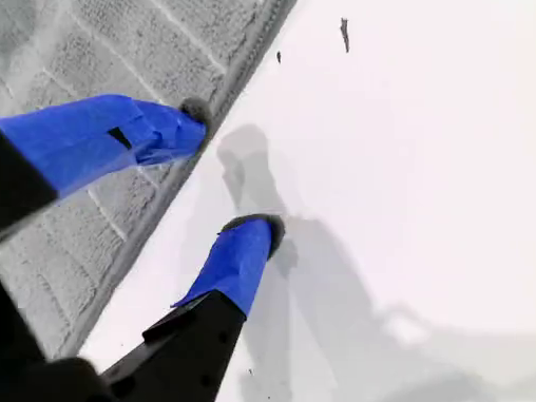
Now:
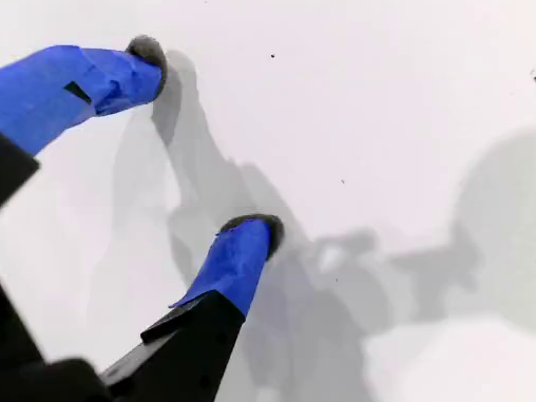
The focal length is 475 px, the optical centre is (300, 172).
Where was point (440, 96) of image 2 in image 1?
hidden
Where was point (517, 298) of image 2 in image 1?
out of view
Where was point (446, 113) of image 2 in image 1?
hidden
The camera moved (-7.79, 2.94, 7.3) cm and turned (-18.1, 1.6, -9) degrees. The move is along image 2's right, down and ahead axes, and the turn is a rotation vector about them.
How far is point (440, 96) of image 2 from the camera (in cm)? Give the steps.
In image 1: hidden, so can't triangulate
Estimated depth ≈ 11.0 cm
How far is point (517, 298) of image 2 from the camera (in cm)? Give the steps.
In image 1: out of view, so can't triangulate
Estimated depth ≈ 11.1 cm
